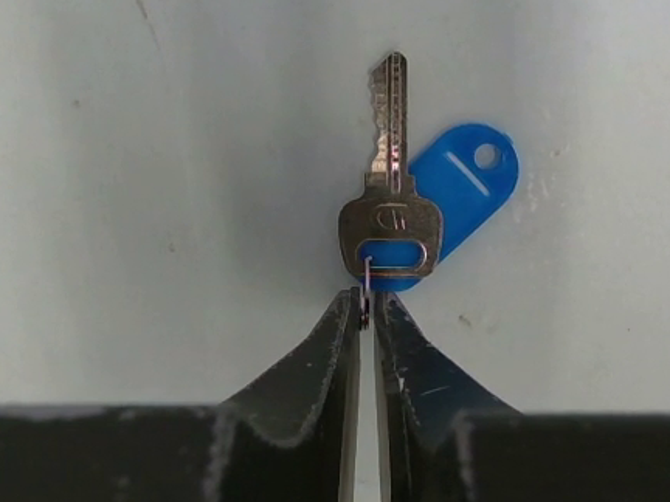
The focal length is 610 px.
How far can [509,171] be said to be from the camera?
0.454 feet

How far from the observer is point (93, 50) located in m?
0.144

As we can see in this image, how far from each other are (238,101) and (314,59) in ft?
0.067

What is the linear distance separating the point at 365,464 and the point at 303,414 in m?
0.091

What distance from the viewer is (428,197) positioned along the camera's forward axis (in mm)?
139

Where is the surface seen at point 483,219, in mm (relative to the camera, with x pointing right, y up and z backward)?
(35, 7, -140)

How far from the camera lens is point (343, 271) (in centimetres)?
15.0

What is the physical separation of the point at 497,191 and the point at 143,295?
0.299ft

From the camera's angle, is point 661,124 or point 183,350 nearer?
point 661,124

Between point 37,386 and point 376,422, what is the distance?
9.0 centimetres

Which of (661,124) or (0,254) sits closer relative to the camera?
(661,124)

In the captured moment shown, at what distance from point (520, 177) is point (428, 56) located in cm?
3.6

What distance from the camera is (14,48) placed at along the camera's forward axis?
0.477ft

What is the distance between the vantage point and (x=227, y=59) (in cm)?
14.2

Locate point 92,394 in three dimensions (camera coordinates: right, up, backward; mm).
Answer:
(-64, -38, -163)

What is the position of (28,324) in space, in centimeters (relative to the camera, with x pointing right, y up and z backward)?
(-7.9, -1.9, -16.0)

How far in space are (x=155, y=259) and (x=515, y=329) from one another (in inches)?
3.60

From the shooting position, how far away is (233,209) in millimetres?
149

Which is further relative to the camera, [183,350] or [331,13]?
[183,350]

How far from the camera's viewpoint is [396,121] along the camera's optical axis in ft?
0.456

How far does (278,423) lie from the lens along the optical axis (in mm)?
74
